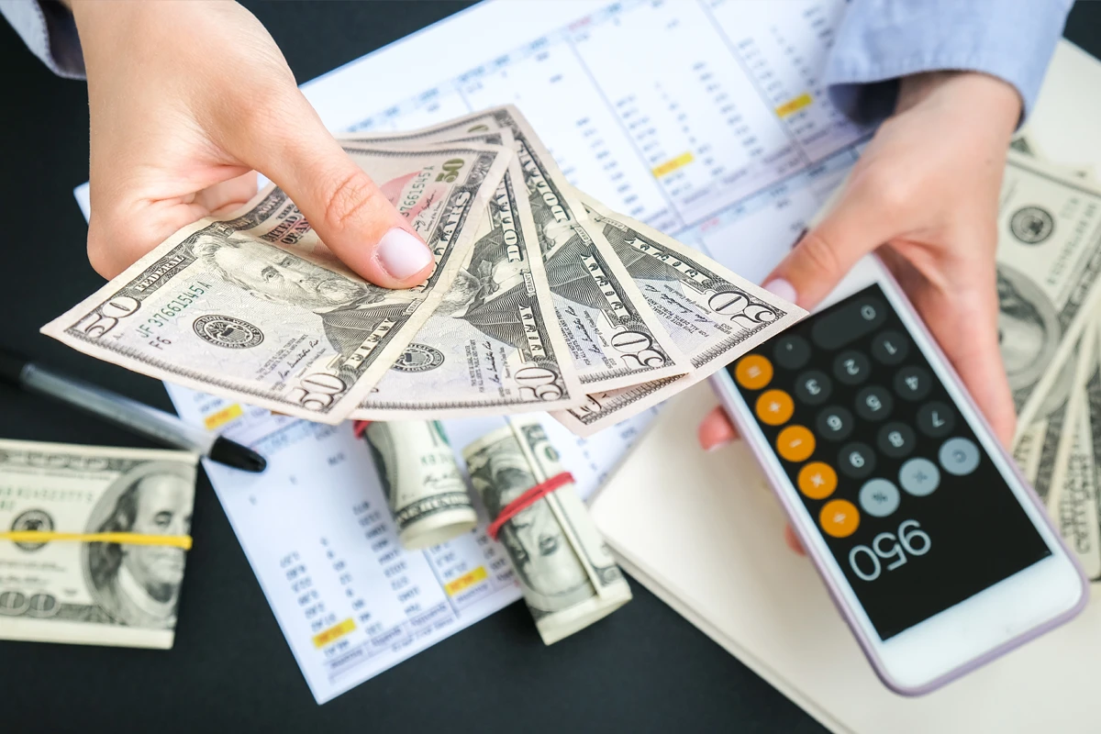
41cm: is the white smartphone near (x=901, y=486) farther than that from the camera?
no
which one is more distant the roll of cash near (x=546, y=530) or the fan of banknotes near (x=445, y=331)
the roll of cash
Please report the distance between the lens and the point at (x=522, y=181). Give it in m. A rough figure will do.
0.27m
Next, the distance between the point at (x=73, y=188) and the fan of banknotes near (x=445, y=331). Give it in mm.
182mm
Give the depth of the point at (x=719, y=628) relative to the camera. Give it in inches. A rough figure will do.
12in
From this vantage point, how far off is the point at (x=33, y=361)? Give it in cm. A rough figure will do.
31cm
